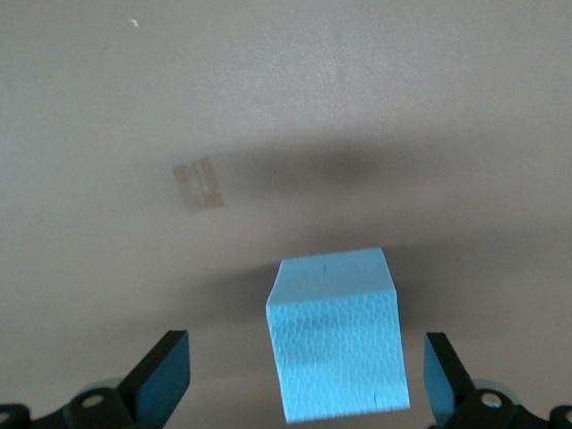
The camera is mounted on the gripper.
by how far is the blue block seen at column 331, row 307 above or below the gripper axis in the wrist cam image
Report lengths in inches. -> 0.2 in up
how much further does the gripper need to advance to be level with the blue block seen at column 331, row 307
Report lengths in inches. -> Approximately 0.8 in
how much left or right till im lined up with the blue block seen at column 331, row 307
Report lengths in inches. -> 0.4 in right
